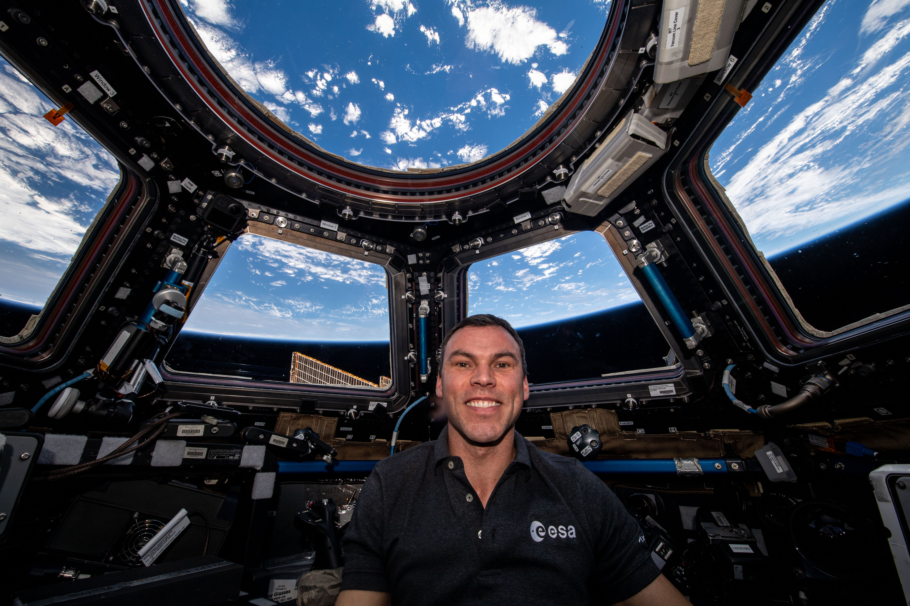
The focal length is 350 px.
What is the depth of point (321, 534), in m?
0.80
